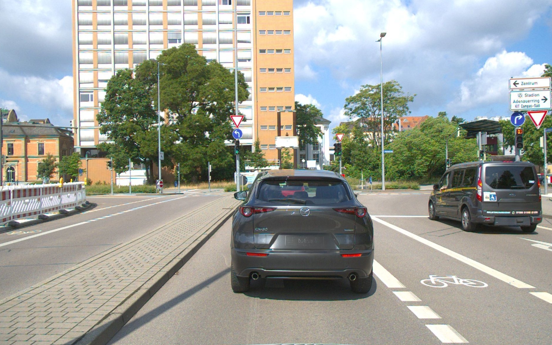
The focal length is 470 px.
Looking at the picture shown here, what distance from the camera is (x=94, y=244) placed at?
1009 centimetres

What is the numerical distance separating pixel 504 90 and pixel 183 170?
51.2m

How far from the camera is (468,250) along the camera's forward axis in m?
9.26

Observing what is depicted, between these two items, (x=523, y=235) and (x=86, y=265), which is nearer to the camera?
(x=86, y=265)

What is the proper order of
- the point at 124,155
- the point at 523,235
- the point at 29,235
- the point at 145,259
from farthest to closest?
1. the point at 124,155
2. the point at 29,235
3. the point at 523,235
4. the point at 145,259

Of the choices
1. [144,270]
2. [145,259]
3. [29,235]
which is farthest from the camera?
[29,235]

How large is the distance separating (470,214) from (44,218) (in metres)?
13.8

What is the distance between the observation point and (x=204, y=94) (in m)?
66.1

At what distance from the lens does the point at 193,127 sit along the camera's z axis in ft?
213

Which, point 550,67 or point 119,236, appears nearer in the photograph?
point 119,236

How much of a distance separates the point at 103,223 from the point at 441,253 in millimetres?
10436

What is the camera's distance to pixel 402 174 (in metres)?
69.3

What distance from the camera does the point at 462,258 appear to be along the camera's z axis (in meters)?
8.42

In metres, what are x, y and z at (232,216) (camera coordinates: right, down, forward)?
(-1.47, 1.41, 16.00)

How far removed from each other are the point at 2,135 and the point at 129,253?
30382 millimetres

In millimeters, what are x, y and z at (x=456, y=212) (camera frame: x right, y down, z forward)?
(5190, 1106, 13511)

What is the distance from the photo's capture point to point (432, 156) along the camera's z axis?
56.1 meters

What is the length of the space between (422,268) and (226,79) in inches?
2600

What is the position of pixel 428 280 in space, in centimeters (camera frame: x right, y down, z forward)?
(216, 147, 672)

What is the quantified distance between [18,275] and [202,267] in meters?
2.73

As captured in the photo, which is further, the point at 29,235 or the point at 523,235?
the point at 29,235

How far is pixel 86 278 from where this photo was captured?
20.3 feet

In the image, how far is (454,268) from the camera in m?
7.57
